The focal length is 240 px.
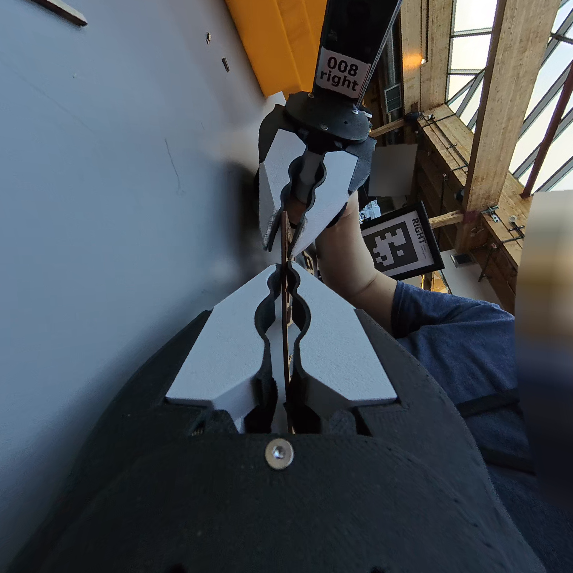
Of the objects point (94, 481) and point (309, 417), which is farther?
point (309, 417)

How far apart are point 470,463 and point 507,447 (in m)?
0.305

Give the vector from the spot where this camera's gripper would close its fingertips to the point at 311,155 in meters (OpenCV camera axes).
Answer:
(0.021, -0.097, 0.051)

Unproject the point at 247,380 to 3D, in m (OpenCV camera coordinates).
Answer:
(-0.011, 0.027, 0.069)

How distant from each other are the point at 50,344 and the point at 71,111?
0.078 m

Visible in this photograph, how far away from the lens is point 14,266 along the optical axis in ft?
0.198

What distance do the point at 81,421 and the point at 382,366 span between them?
8.7 centimetres

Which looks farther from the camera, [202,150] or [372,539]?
[202,150]

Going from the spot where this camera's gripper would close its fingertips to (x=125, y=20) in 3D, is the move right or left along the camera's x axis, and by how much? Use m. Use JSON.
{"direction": "left", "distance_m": 0.076}

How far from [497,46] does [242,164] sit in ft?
15.306

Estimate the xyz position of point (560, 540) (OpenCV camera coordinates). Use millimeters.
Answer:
(229, 213, 202)

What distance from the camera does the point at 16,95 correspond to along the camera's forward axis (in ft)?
0.225

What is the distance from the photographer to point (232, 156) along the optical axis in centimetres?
19.0

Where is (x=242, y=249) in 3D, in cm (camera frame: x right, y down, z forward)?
(-3.2, -2.6, 17.3)

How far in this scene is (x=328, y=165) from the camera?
176mm

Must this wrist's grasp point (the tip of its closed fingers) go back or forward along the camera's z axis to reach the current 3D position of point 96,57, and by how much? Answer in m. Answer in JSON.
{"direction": "back", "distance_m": 0.057}

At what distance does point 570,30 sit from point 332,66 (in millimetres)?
6810

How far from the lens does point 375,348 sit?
0.079 meters

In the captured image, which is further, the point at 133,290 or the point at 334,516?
the point at 133,290

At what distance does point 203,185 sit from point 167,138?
2.9 centimetres

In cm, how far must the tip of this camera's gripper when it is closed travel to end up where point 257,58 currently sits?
28.7

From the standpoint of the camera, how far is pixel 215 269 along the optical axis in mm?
139

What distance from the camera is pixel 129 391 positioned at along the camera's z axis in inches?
2.62

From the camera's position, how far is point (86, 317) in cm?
7.3

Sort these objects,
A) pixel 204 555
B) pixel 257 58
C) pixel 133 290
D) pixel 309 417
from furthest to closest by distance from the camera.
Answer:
1. pixel 257 58
2. pixel 309 417
3. pixel 133 290
4. pixel 204 555

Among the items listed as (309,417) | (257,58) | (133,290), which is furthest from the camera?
(257,58)

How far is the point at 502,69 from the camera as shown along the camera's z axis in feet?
10.002
